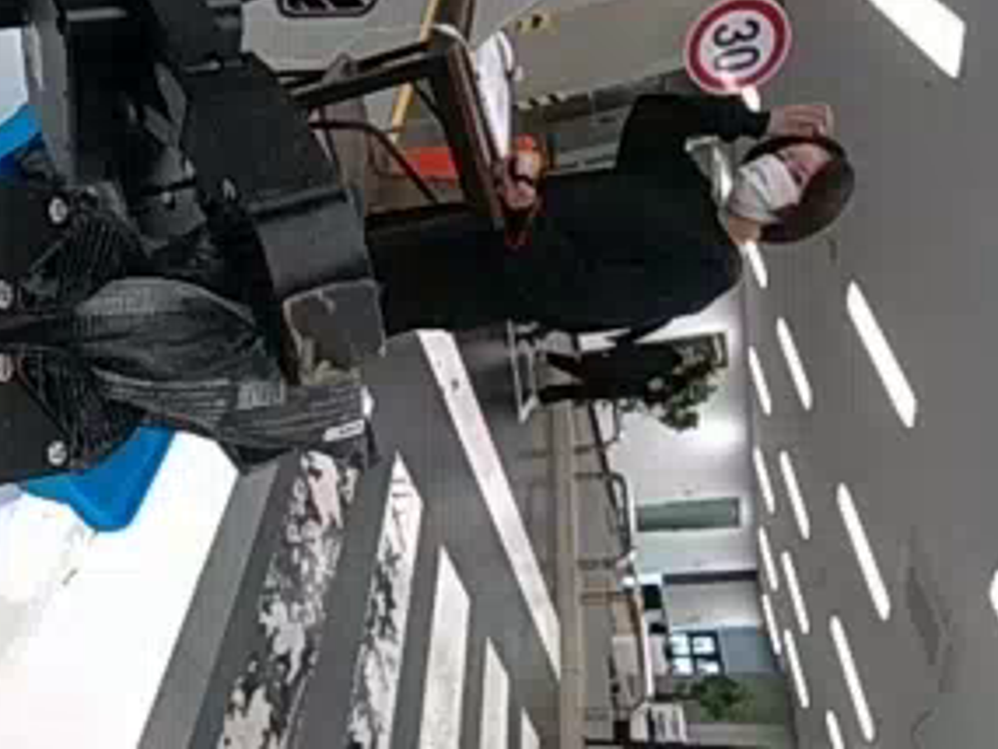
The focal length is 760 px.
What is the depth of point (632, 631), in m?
8.217
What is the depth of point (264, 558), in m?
2.281
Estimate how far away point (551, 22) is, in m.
6.234
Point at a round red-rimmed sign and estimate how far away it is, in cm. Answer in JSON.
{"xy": [737, 50], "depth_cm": 349.1}
